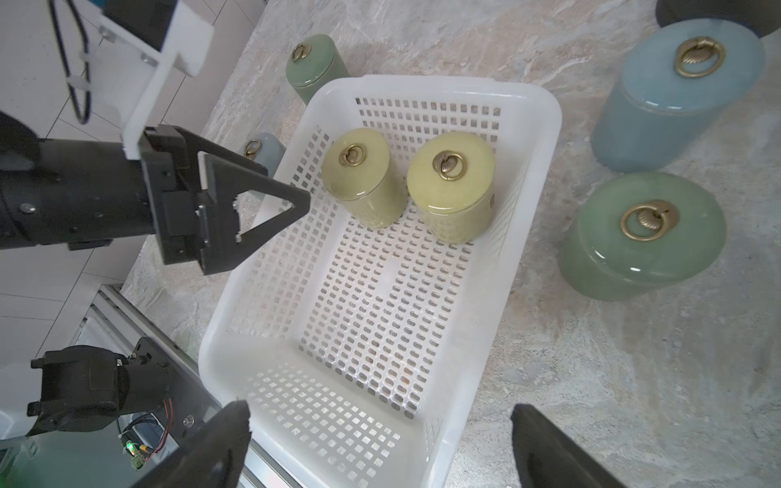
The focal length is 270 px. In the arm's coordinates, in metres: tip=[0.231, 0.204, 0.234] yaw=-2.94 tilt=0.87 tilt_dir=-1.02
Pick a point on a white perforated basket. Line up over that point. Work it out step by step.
White perforated basket: at (351, 332)
Spot straight below the gripper: (459, 376)
Error right in the picture ≈ -0.133 m
Error up in the picture ≈ 0.044 m
Picture right, in the arm's axes = (cos(yaw), sin(yaw)) = (cos(-2.94), sin(-2.94)) = (-0.980, -0.200)
Picture up, in the arm's axes = (-sin(yaw), cos(yaw)) = (0.200, -0.980)
Move = error right × picture right + error up × picture up = -0.133 × (-0.980, -0.200) + 0.044 × (0.200, -0.980) = (0.139, -0.017) m
Goal = tip + move = (0.231, 0.204) + (0.139, -0.017) = (0.370, 0.187) m
Distance to move = √(0.139² + (-0.017)²) = 0.140 m
Lined up to begin with (within 0.02 m)? 0.140 ≥ 0.02, so no
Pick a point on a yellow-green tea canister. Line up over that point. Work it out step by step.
Yellow-green tea canister: at (362, 177)
Spot straight below the gripper: (459, 376)
Error right in the picture ≈ -0.072 m
Error up in the picture ≈ 0.183 m
Picture right, in the arm's axes = (cos(yaw), sin(yaw)) = (cos(-2.94), sin(-2.94)) = (-0.980, -0.200)
Picture up, in the arm's axes = (-sin(yaw), cos(yaw)) = (0.200, -0.980)
Move = error right × picture right + error up × picture up = -0.072 × (-0.980, -0.200) + 0.183 × (0.200, -0.980) = (0.107, -0.165) m
Goal = tip + move = (0.231, 0.204) + (0.107, -0.165) = (0.338, 0.039) m
Distance to move = √(0.107² + (-0.165)²) = 0.197 m
Lined up to begin with (within 0.02 m)? 0.197 ≥ 0.02, so no
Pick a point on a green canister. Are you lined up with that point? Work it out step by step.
Green canister: at (646, 234)
Spot straight below the gripper: (459, 376)
Error right in the picture ≈ 0.145 m
Error up in the picture ≈ 0.093 m
Picture right, in the arm's axes = (cos(yaw), sin(yaw)) = (cos(-2.94), sin(-2.94)) = (-0.980, -0.200)
Picture up, in the arm's axes = (-sin(yaw), cos(yaw)) = (0.200, -0.980)
Move = error right × picture right + error up × picture up = 0.145 × (-0.980, -0.200) + 0.093 × (0.200, -0.980) = (-0.123, -0.120) m
Goal = tip + move = (0.231, 0.204) + (-0.123, -0.120) = (0.108, 0.084) m
Distance to move = √((-0.123)² + (-0.120)²) = 0.172 m
Lined up (within 0.02 m)? 0.172 ≥ 0.02, so no
